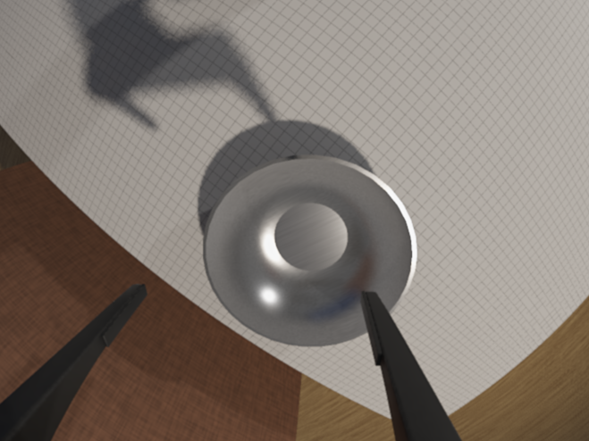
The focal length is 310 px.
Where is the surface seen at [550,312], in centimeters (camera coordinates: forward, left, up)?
(30.8, -34.2, -12.3)

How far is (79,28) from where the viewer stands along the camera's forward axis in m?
0.238

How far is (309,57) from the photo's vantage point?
242 mm

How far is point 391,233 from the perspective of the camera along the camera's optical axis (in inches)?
10.17

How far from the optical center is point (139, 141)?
278mm

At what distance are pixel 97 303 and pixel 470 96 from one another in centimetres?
77.2

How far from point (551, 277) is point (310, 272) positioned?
301mm

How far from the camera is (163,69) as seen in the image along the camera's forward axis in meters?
0.253

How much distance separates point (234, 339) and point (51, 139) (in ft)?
2.312

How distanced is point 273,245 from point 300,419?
1.341 meters

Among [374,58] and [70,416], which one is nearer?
[374,58]

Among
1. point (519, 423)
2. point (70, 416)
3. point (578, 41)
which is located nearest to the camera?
point (578, 41)

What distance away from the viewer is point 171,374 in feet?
1.975

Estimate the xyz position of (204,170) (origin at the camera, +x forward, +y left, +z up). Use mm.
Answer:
(284, 85, 47)

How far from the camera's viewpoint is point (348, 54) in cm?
23.9

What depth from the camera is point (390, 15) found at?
0.222 m

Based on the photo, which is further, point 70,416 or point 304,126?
point 70,416

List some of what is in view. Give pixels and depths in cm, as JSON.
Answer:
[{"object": "bowl", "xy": [307, 249], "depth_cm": 29.8}]
